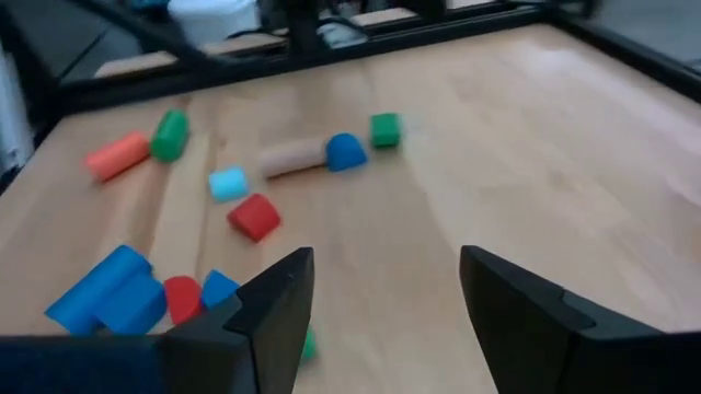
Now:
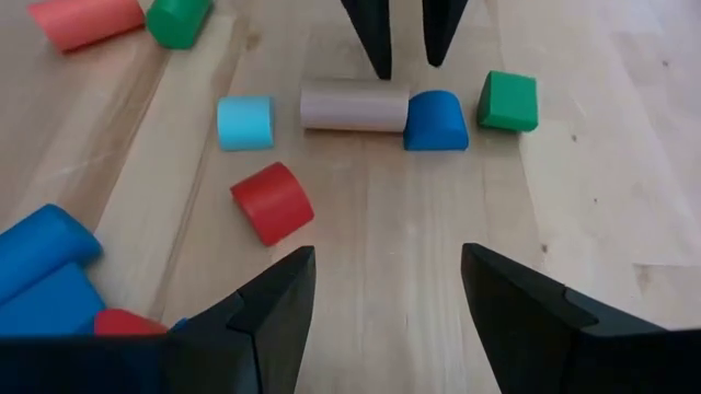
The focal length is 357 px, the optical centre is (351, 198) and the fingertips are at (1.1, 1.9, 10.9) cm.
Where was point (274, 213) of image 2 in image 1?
[258, 221]
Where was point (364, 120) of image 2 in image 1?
[300, 162]
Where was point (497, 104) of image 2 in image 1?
[378, 130]
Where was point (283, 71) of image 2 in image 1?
[246, 153]
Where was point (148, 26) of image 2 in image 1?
[152, 152]
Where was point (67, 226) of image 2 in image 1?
[134, 254]
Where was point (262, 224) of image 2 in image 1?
[251, 227]
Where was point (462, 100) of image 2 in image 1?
[357, 135]
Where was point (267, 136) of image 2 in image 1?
[244, 186]
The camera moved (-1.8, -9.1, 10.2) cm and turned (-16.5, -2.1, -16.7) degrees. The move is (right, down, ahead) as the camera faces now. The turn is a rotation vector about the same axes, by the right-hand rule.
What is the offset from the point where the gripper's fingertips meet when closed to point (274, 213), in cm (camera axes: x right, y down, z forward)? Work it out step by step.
Same point in image 1: (258, 221)
Lens distortion: small
Corrected for the turn = (258, 221) rotated by (16.5, 2.1, 16.7) degrees = (281, 92)
Parallax in y = 92 − 213 = -121 px
Pixels from centre = 92 − 198 = -106 px
Depth = (focal length × move down − pixels from centre × move ahead) / parallax = (357 × (-9.1) − (-106) × 10.2) / (-121) = (-3248.7 − (-1081.2)) / (-121) = -2167.5 / (-121) = 17.9 cm
Right of the camera = (x − centre x) × depth / focal length = (274 − 351) × 17.9 / 357 = -3.9 cm
Down from the camera = (y − centre y) × depth / focal length = (213 − 198) × 17.9 / 357 = 0.8 cm
From the fingertips = (right, down, depth) − fingertips = (-3.9, 0.8, 17.9) − (1.1, 1.9, 10.9) = (-5.0, -1.1, 7.0) cm
Between the fingers? no
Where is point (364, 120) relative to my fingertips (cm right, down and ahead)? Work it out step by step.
Same point in image 1: (300, 162)
Lens distortion: small
Corrected for the turn = (300, 162) rotated by (16.5, 2.1, 16.7) degrees = (339, 41)
Parallax in y = 41 − 120 = -79 px
Pixels from centre = 41 − 198 = -157 px
Depth = (focal length × move down − pixels from centre × move ahead) / parallax = (357 × (-9.1) − (-157) × 10.2) / (-79) = (-3248.7 − (-1601.4)) / (-79) = -1647.3 / (-79) = 20.9 cm
Right of the camera = (x − centre x) × depth / focal length = (364 − 351) × 20.9 / 357 = 0.8 cm
Down from the camera = (y − centre y) × depth / focal length = (120 − 198) × 20.9 / 357 = -4.6 cm
From the fingertips = (right, down, depth) − fingertips = (0.8, -4.6, 20.9) − (1.1, 1.9, 10.9) = (-0.3, -6.5, 10.0) cm
Between the fingers? no
